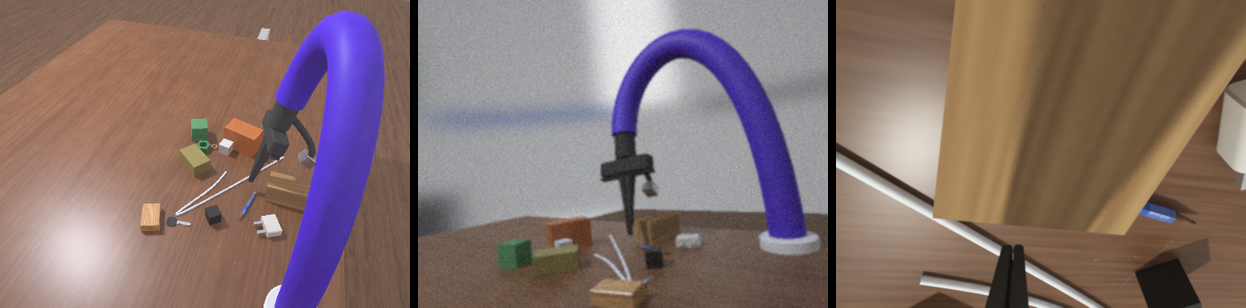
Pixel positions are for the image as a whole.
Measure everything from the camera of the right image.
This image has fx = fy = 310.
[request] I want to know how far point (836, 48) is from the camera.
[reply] 0.091 metres
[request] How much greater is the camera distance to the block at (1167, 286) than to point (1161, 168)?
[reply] 0.108 metres
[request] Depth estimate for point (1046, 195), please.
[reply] 0.070 metres
